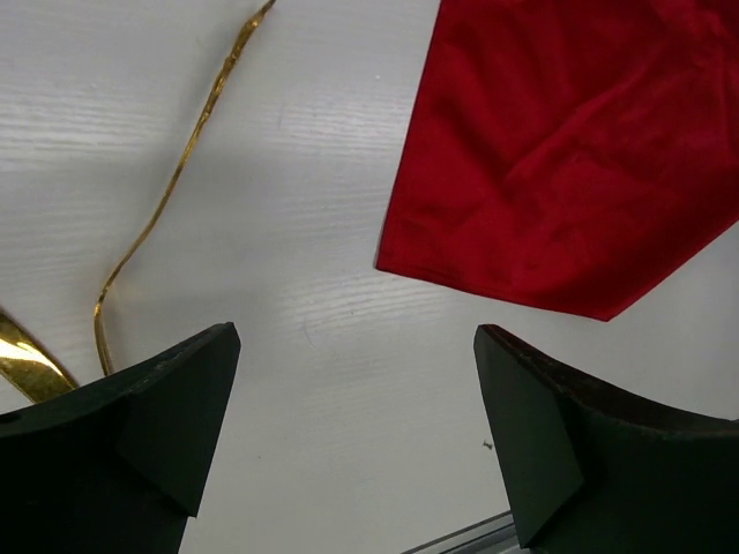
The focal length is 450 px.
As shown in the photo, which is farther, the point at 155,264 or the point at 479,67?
the point at 479,67

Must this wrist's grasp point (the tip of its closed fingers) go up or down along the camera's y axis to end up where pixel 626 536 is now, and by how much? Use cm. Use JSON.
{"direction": "down", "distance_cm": 2.3}

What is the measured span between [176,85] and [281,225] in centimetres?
8.1

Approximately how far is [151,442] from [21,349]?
0.16 m

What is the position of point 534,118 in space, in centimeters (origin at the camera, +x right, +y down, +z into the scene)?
(10.5, -10.8, 29.4)

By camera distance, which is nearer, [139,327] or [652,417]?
[652,417]

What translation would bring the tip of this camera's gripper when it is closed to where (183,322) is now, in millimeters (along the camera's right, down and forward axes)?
(-92, 4, 83)

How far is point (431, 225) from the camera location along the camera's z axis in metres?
0.28

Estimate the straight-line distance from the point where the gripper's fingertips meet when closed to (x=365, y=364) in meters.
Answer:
0.14

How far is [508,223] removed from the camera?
0.30 m

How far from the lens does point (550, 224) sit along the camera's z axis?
320mm

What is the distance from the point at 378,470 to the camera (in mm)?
308

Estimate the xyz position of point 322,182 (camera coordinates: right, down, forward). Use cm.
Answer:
(-2.7, -5.5, 24.5)

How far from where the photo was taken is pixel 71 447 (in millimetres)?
69

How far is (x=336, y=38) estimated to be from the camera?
0.755 ft

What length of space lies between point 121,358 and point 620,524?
8.86 inches

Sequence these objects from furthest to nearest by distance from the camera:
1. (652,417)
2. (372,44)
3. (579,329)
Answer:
(579,329) → (372,44) → (652,417)

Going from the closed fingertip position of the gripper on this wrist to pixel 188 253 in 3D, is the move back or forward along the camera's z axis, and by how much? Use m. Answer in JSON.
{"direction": "forward", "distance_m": 0.076}

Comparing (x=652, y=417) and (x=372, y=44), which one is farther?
(x=372, y=44)

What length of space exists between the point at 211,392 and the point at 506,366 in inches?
3.22

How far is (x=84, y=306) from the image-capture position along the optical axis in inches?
8.30

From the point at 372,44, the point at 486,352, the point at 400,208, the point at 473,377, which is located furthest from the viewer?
the point at 473,377

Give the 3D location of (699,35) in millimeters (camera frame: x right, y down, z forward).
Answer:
(246, -188, 338)

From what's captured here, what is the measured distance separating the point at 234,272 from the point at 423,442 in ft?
0.59

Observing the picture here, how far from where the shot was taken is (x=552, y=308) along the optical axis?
34.1 centimetres

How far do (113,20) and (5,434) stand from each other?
192 mm

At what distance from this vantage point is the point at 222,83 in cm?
21.0
